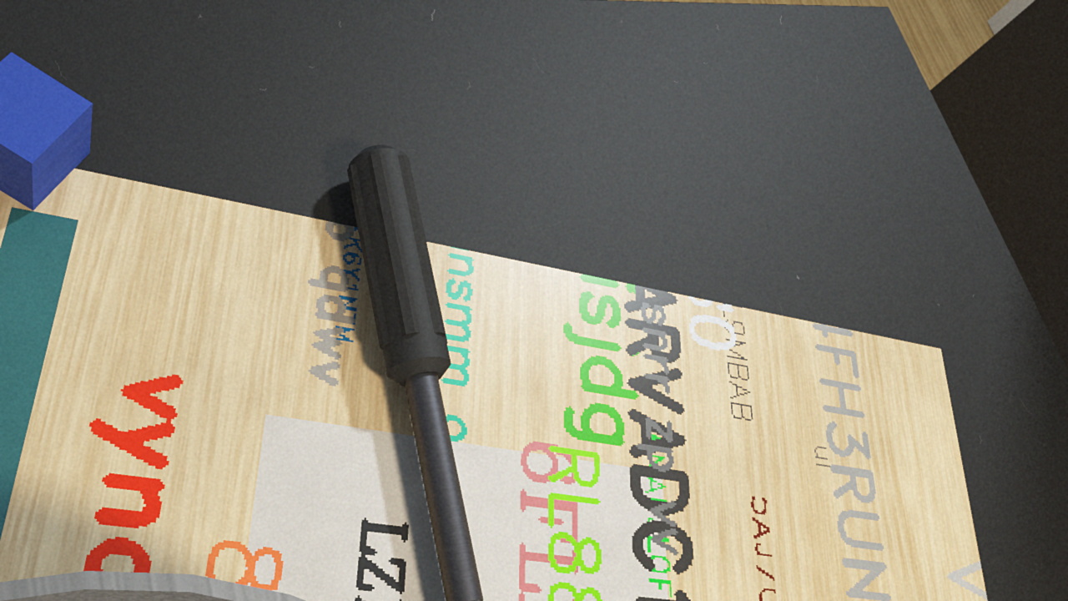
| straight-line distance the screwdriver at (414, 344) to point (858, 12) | 11 inches |
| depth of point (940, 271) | 16 inches |
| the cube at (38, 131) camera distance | 10 inches |
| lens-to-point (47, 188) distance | 11 inches |
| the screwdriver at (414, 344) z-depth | 11 inches |
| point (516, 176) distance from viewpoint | 13 inches |
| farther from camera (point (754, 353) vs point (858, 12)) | point (858, 12) |
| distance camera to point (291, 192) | 12 inches |
